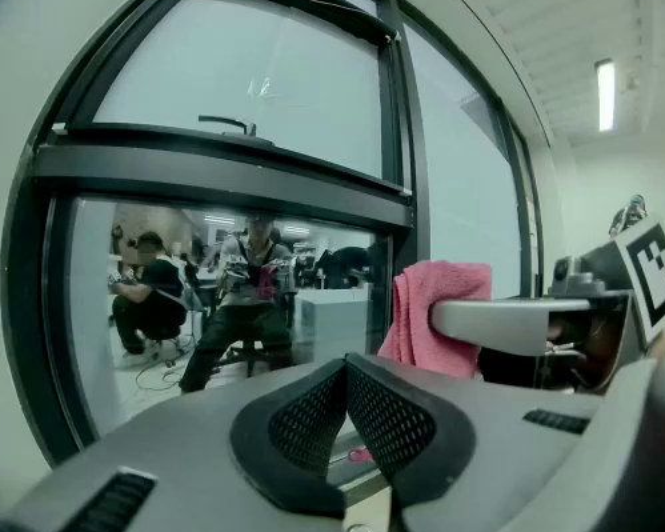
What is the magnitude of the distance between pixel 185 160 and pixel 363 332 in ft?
1.90

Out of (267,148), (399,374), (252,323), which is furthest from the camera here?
(252,323)

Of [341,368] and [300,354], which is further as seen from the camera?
[300,354]

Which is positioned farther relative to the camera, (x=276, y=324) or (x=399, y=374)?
(x=276, y=324)

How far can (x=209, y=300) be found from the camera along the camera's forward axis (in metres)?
0.38

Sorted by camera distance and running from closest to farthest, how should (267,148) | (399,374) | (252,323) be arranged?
(399,374)
(267,148)
(252,323)

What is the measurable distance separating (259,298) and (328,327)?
192 millimetres

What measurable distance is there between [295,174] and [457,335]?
376 millimetres

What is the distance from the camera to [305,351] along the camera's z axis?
1.569 ft

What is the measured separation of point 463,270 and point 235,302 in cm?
41.9

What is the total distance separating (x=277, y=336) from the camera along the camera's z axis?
1.474ft

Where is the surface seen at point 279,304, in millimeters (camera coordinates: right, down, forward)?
(-123, 89, 453)

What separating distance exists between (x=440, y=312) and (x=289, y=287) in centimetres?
38.0

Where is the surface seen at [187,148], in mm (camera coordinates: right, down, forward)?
(-256, -201, 278)

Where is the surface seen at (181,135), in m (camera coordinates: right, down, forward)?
(-0.262, -0.220, 0.262)

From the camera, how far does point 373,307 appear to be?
22.88 inches

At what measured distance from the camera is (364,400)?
0.09 meters

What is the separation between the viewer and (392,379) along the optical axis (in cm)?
8.0

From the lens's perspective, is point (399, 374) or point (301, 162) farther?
point (301, 162)

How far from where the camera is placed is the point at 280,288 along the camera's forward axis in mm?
455

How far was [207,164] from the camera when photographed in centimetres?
29.4

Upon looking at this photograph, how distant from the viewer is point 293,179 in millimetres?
368

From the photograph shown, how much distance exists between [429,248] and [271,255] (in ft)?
1.41
